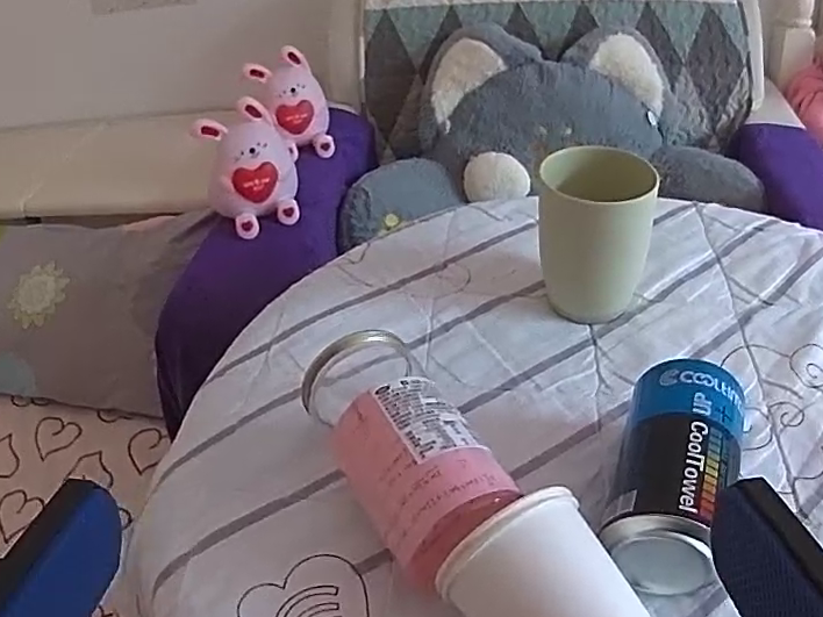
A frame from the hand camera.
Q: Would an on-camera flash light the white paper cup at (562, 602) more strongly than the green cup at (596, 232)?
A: Yes
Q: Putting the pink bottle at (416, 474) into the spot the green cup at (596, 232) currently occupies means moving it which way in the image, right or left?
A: Right
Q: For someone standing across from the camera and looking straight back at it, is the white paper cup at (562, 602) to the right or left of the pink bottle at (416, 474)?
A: Left
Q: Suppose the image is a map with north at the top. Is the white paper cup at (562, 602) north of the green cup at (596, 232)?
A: No
